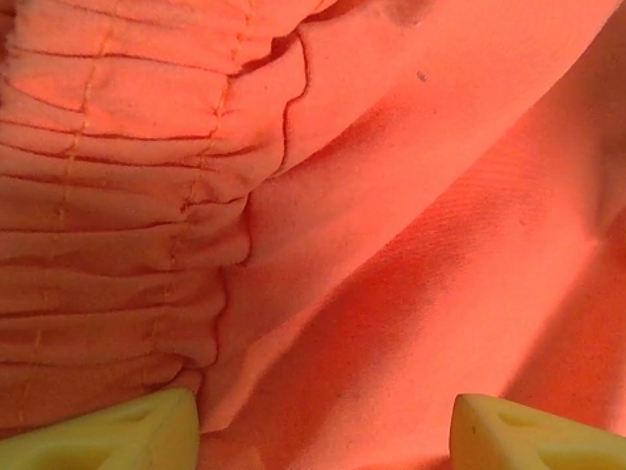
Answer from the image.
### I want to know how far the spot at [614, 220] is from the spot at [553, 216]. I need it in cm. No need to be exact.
4 centimetres

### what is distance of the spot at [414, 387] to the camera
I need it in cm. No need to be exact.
12 centimetres

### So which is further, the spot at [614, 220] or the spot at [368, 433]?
The spot at [614, 220]

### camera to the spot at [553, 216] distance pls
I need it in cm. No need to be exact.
17 centimetres

